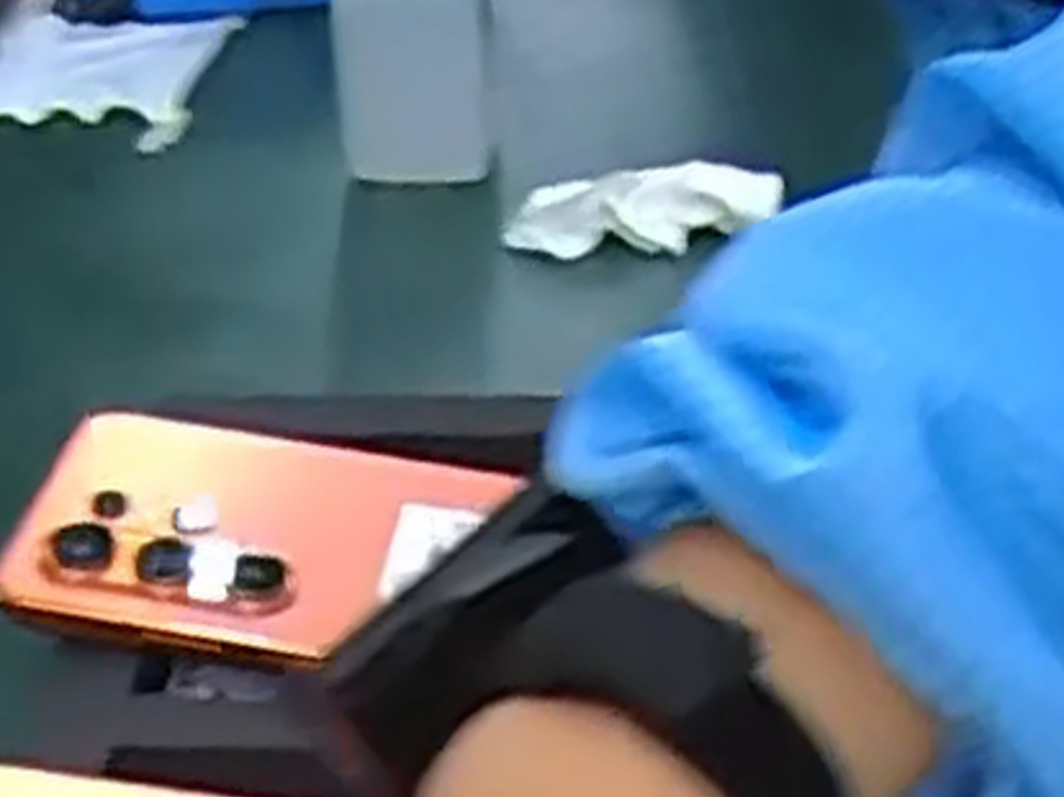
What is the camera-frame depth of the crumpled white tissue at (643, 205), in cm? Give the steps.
Opposite edges: (502, 232), (783, 195)
Real span parallel to the image plane ≈ 9.5 cm
Span in pixels = √((783 − 502)² + (232 − 195)²) = 283 px
Focal length ≈ 1900 px
Depth = focal length × real span / span in pixels = 1900 × 9.5 / 283 = 63.8 cm
